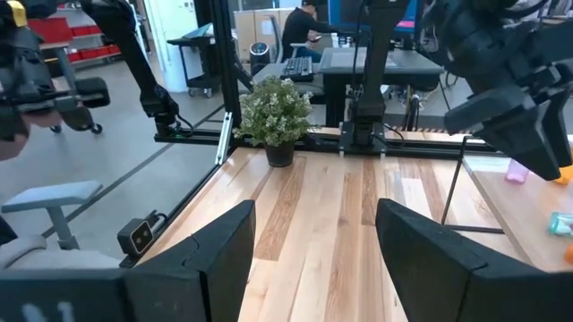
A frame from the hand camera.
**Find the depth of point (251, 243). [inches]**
about 3.8 in

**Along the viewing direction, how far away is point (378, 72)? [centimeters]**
about 66.1 cm

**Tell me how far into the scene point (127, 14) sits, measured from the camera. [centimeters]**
about 69.6 cm

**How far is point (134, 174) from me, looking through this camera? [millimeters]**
about 2564 mm

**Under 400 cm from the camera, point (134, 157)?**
yes

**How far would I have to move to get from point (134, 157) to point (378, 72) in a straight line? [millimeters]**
about 2764 mm

